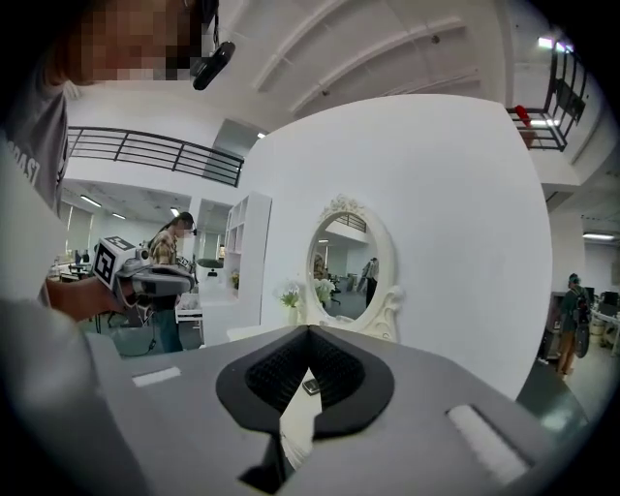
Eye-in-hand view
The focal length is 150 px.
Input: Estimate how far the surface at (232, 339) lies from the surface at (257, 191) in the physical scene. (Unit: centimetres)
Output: 196.6
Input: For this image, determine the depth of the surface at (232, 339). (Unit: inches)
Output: 29.1
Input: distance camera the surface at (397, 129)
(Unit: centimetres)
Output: 57.4
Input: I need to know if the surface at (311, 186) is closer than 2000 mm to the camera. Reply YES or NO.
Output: YES
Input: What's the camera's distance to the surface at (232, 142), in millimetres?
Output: 3619
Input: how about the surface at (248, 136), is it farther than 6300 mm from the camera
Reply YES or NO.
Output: NO
